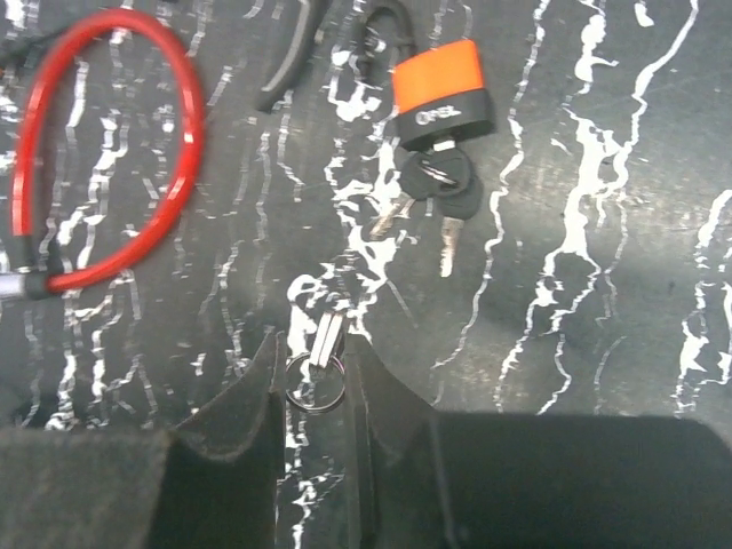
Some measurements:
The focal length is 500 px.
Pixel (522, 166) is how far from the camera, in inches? 9.8 in.
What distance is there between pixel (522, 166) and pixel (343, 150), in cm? 9.7 cm.
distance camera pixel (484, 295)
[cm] 26.1 cm.
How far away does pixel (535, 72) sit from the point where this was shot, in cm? 24.5 cm.
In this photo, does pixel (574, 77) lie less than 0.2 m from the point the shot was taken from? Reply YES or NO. NO.
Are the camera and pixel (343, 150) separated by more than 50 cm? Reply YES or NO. NO.
